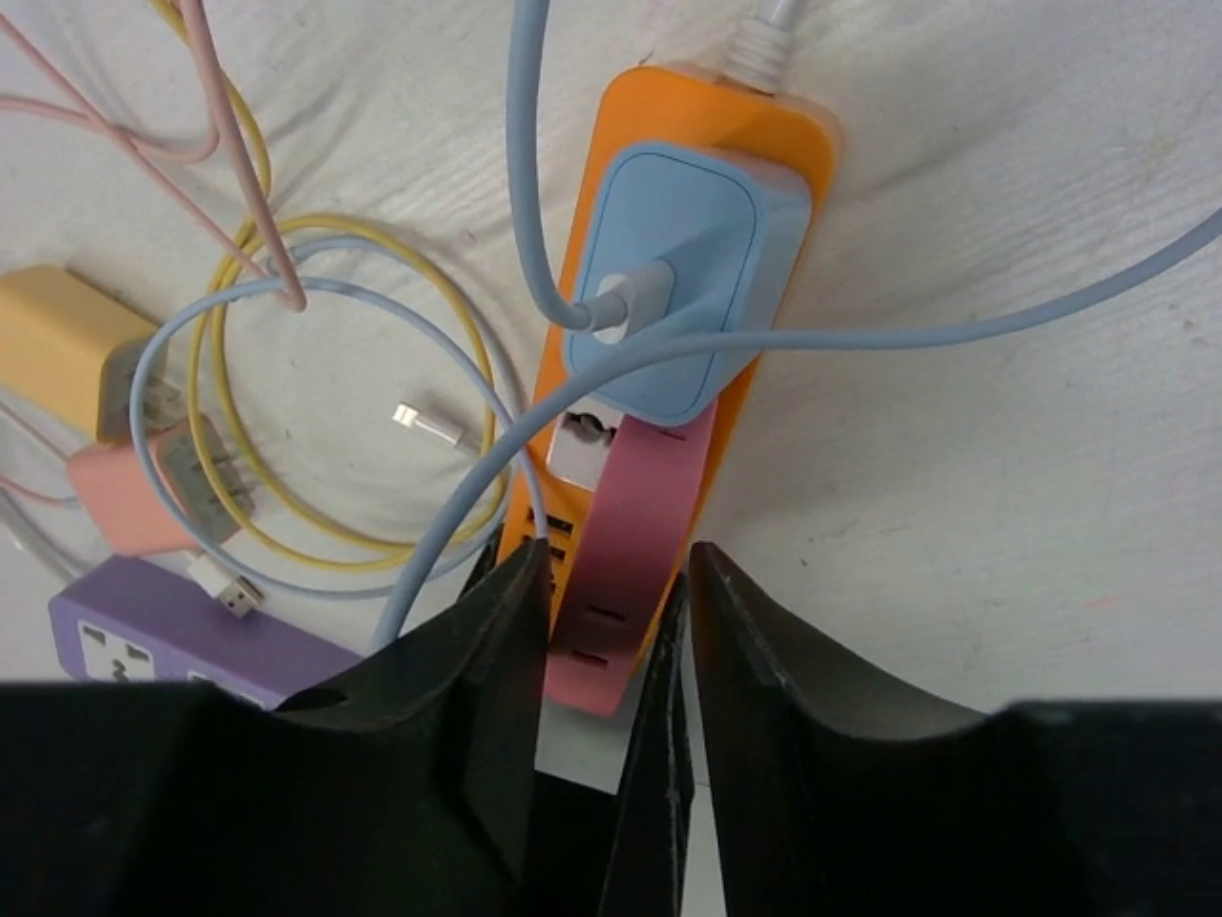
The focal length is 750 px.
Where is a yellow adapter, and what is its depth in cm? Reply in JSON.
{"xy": [67, 354], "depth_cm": 22.7}
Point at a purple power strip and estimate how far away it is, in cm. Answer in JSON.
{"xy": [172, 650], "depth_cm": 27.9}
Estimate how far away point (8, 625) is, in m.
0.36
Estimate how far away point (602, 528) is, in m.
0.14
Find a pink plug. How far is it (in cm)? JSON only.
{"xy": [621, 526], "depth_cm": 13.5}
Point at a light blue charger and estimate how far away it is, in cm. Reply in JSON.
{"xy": [678, 287], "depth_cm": 12.4}
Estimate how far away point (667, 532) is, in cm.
13.3
